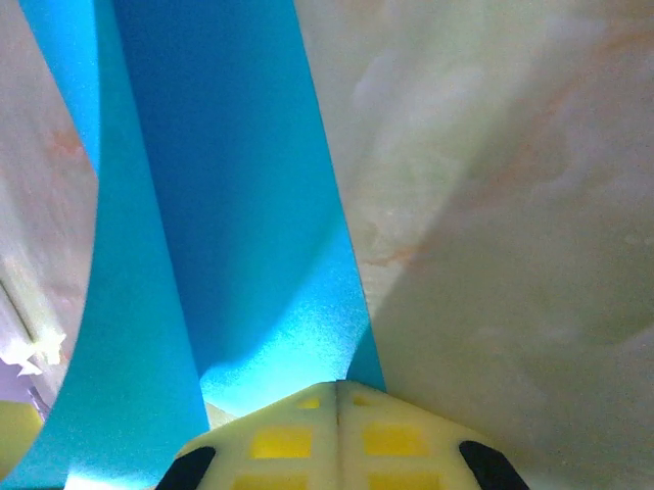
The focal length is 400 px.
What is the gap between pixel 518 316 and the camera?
0.06m

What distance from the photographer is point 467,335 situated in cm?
6.6

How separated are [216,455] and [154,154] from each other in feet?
0.26

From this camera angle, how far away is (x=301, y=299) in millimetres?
89

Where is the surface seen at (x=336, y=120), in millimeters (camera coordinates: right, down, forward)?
(1, -21, 67)

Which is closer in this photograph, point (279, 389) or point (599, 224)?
point (599, 224)

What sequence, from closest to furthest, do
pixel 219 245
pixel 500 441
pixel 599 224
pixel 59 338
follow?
1. pixel 599 224
2. pixel 500 441
3. pixel 219 245
4. pixel 59 338

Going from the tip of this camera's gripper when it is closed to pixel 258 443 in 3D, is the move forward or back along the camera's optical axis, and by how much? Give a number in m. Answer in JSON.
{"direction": "back", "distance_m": 0.023}

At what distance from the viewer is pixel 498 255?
58mm

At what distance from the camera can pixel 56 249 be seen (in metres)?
0.21

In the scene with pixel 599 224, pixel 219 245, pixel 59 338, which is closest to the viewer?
pixel 599 224

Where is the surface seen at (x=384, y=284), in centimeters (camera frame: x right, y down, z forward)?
(1.0, 0.7, 7.4)

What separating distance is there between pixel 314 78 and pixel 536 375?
60 millimetres

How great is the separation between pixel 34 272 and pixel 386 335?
287 mm

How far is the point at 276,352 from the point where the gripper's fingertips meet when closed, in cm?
2.1

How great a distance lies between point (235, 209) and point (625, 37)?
7.4 centimetres

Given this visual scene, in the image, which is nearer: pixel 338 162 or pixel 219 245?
pixel 338 162

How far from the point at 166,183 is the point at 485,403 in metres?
0.09

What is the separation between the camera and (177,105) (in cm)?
9.2

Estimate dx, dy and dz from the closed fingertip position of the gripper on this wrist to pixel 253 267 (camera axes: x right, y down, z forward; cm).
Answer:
(-2.0, -3.1, 0.3)

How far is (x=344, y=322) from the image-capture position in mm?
84

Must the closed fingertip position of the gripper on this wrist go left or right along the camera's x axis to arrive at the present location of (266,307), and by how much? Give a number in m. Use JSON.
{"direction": "left", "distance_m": 0.018}

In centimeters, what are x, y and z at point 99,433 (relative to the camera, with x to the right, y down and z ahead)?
(-6.5, 5.3, 11.2)

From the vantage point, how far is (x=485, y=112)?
0.171ft

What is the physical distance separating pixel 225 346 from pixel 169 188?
0.05m

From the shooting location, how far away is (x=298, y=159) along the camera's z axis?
2.94 inches
